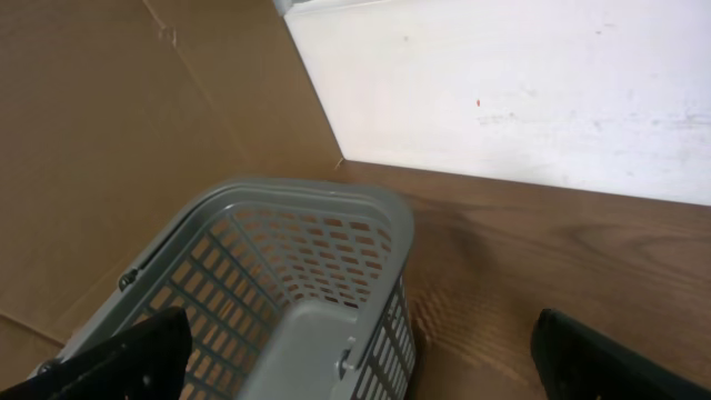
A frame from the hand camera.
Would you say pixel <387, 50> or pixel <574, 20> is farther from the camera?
Pixel <387, 50>.

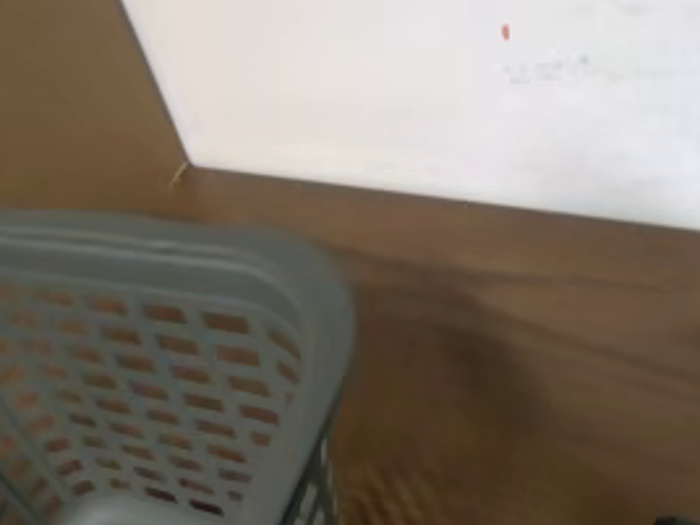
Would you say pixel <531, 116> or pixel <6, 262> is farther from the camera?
Pixel <531, 116>.

